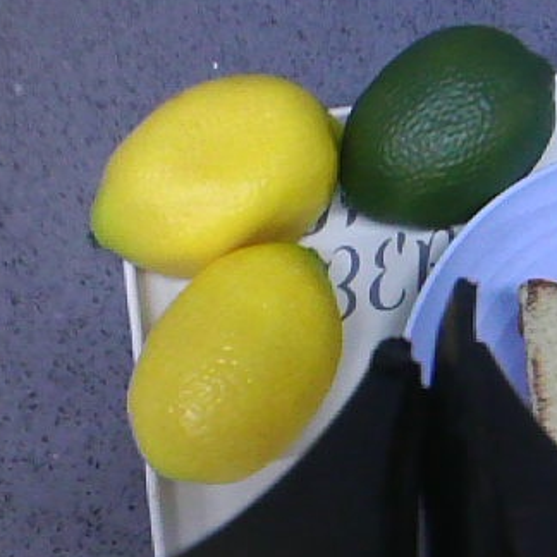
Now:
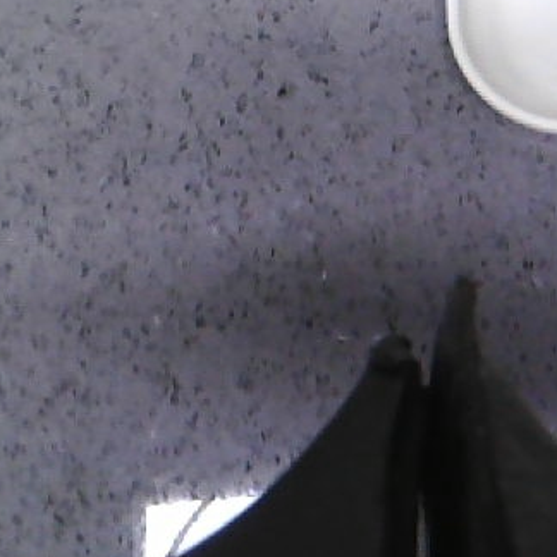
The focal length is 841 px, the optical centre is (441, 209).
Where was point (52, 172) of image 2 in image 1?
out of view
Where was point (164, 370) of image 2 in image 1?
out of view
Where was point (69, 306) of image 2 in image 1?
out of view
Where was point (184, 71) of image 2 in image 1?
out of view
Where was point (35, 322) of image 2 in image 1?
out of view
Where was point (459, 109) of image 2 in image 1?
out of view
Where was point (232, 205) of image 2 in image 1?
out of view
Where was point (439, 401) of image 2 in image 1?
on the gripper
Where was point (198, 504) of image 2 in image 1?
out of view
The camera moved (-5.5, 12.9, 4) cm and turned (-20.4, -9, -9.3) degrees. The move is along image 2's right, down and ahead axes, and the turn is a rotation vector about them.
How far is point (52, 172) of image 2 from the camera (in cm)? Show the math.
Same point in image 1: out of view, so can't triangulate
Depth ≈ 24.1 cm
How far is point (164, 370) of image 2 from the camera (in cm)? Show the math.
Same point in image 1: out of view, so can't triangulate
Depth ≈ 23.3 cm
